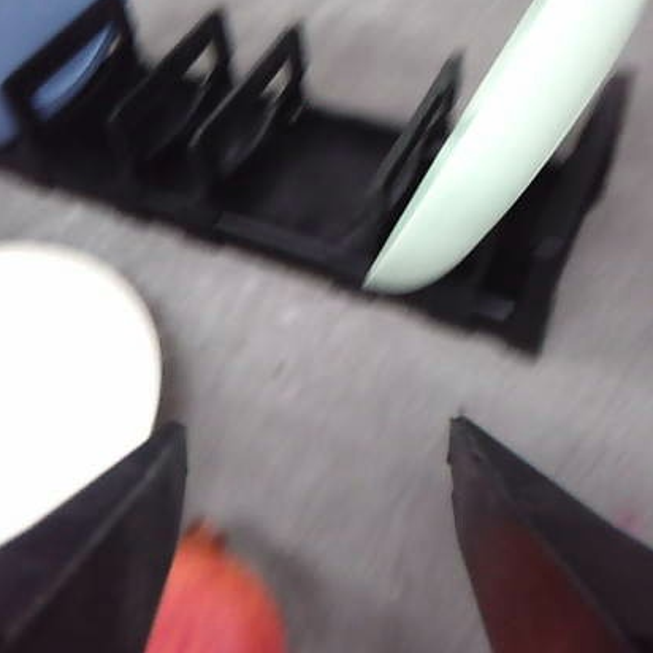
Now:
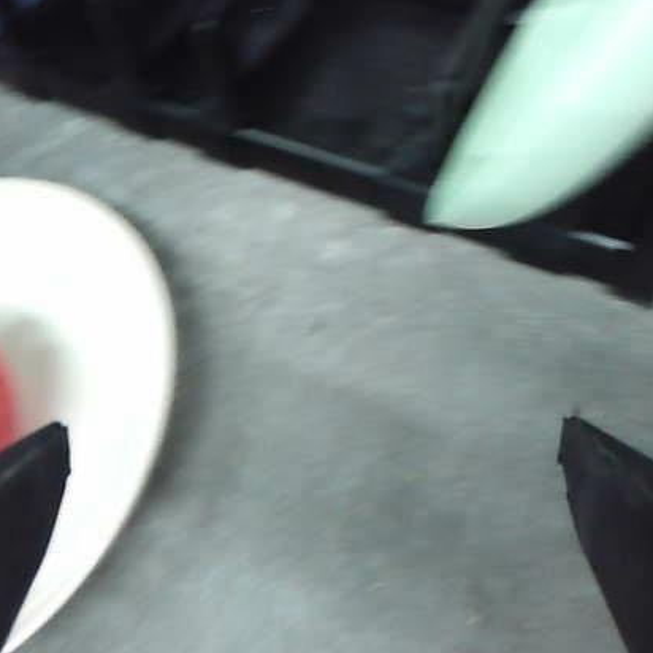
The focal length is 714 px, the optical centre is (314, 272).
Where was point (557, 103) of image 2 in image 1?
[444, 194]
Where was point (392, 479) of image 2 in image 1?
[333, 490]
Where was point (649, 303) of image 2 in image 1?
[533, 362]
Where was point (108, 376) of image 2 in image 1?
[102, 410]
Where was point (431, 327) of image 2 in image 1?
[367, 374]
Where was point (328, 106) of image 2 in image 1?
[290, 206]
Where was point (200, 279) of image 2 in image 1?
[183, 333]
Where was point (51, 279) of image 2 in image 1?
[55, 333]
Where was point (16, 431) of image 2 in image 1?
hidden
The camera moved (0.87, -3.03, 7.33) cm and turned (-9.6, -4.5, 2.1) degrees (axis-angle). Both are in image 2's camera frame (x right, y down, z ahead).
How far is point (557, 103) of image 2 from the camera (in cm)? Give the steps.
Match in image 1: (444, 194)
Lens distortion: small
Without the rotation = (444, 194) rotated by (9.6, 4.5, -2.1) degrees = (503, 61)
Parallax in x = 503 - 557 = -54 px
Pixels from centre = 503 - 314 = 189 px
Depth = (focal length * move right - pixels from centre * move ahead) / parallax = (714 * 0.87 - 189 * 7.33) / (-54) = (621.18 - 1385.37) / (-54) = -764.19 / (-54) = 14.2 cm
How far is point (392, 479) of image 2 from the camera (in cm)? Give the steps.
Match in image 1: (333, 490)
Lens distortion: small
Without the rotation = (333, 490) rotated by (9.6, 4.5, -2.1) degrees = (393, 363)
Parallax in y = 363 - 479 = -116 px
Pixels from centre = 363 - 272 = 91 px
Depth = (focal length * move down - pixels from centre * move ahead) / parallax = (714 * (-3.03) - 91 * 7.33) / (-116) = (-2163.42 - 667.03) / (-116) = -2830.45 / (-116) = 24.4 cm
